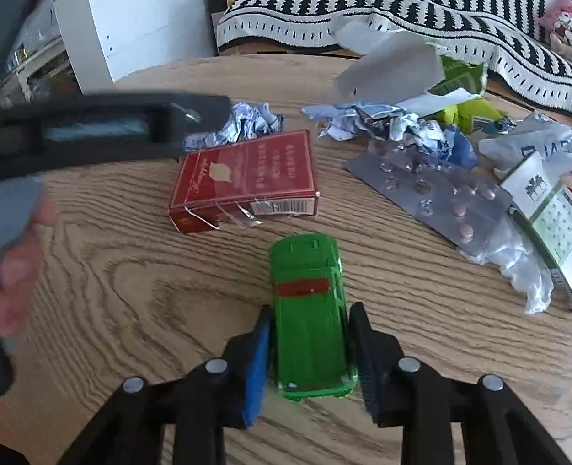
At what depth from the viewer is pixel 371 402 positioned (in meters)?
0.067

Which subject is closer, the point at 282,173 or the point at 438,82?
the point at 438,82

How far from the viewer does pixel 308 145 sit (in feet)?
0.549

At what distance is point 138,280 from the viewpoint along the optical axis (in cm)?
15.3

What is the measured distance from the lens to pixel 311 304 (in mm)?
110

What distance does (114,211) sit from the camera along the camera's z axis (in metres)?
0.194

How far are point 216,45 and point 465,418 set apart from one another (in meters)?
2.019

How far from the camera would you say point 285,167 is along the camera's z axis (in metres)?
0.160

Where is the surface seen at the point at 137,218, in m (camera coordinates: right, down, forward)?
(-0.109, -0.011, 0.185)

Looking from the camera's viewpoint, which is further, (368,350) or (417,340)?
(417,340)

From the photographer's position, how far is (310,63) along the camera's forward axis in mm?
331

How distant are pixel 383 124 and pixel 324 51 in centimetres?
90.5

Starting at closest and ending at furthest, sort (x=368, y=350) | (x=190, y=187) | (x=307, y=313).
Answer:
1. (x=368, y=350)
2. (x=307, y=313)
3. (x=190, y=187)

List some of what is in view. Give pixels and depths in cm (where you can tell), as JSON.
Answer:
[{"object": "green-white carton", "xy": [561, 229]}, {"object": "crumpled blue-white wrapper", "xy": [250, 124], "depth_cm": 18.1}, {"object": "silver blister sheet", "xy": [435, 195], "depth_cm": 16.2}, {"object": "red cigarette pack", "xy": [245, 179], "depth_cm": 15.8}, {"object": "desk", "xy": [342, 464], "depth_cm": 8.7}]

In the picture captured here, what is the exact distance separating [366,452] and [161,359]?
10.7cm

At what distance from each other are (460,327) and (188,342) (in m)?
0.139

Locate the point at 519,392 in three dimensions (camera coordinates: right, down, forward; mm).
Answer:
(117, 81, 88)

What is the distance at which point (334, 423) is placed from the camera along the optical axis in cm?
9.9
